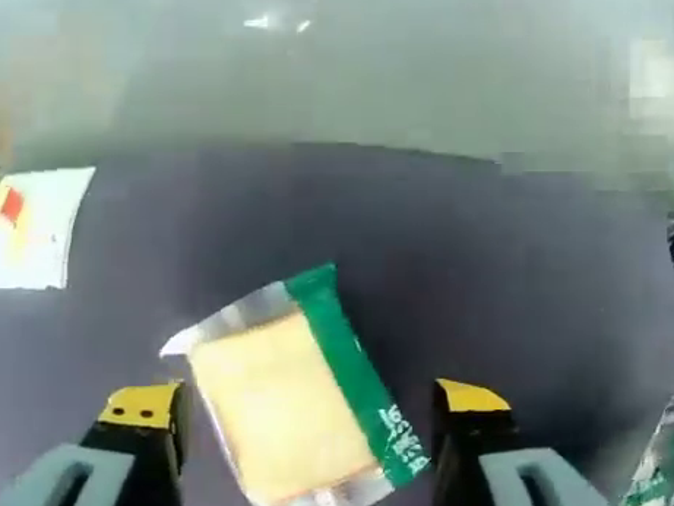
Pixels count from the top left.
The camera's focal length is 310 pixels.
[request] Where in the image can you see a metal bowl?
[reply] I can't answer that: there isn't a metal bowl in the photo.
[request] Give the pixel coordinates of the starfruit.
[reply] This photo doesn't show any starfruit.
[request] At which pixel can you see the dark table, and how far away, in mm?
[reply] 510,269, 247 mm
